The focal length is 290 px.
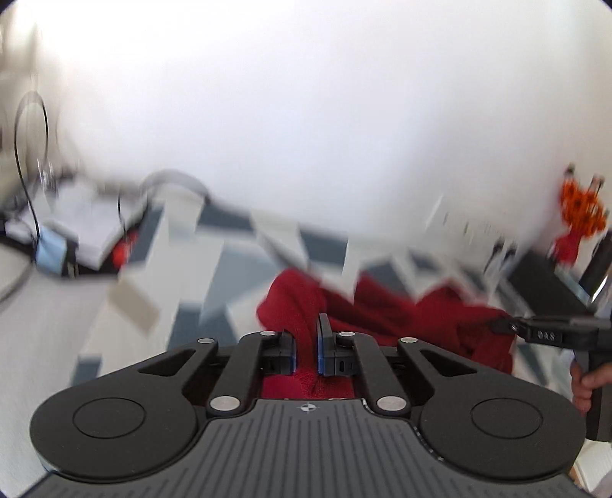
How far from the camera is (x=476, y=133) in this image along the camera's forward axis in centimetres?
49.2

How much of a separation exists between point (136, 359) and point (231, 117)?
1.187 feet

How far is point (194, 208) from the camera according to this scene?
456 mm

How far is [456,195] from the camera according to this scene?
0.580 metres

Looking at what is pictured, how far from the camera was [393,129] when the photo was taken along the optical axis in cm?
46.6

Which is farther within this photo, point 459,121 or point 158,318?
point 459,121

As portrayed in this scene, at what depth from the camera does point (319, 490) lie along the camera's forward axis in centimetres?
3.6

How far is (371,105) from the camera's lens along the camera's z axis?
1.419 feet

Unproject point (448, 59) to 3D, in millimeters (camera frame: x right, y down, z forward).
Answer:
(260, -356, 389)

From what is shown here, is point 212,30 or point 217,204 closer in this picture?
point 212,30

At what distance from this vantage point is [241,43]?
33.1 centimetres

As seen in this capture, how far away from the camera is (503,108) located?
45.7cm

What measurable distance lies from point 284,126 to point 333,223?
0.215 metres

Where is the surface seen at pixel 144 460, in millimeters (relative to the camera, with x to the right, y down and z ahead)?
(-32, 40, 37)

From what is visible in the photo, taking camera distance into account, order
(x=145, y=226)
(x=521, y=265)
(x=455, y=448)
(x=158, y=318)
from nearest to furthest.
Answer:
(x=455, y=448) → (x=158, y=318) → (x=145, y=226) → (x=521, y=265)

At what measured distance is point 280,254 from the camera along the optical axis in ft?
1.477

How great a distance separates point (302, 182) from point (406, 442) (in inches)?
18.67

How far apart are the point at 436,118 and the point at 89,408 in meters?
0.592

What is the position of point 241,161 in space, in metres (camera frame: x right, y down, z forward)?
(-0.110, -0.150, 0.446)

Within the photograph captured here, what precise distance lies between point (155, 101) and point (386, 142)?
40.3cm

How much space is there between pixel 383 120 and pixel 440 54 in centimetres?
17.9

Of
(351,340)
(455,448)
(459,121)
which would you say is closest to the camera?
(455,448)

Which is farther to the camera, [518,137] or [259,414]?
[518,137]
